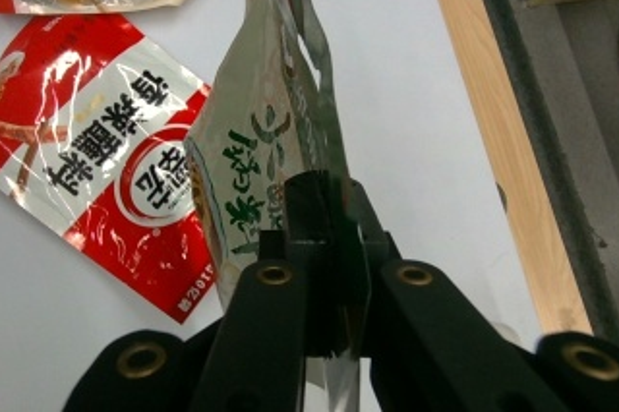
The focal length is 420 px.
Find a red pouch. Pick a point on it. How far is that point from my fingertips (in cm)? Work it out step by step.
Where the fingertips would meet: at (316, 203), depth: about 11.2 cm
Red pouch: at (66, 122), depth: about 29.0 cm
Ahead = object depth - fingertip depth = 29.0 - 11.2 = 17.8 cm
Right of the fingertips: about -15.9 cm
Down from the fingertips: about -4.5 cm
Distance = sqrt(ahead^2 + right^2 + down^2) = sqrt(17.8^2 + (-15.9)^2 + (-4.5)^2) = 24.3 cm
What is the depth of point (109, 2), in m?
0.314
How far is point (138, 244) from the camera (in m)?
0.293
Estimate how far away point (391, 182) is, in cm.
38.4
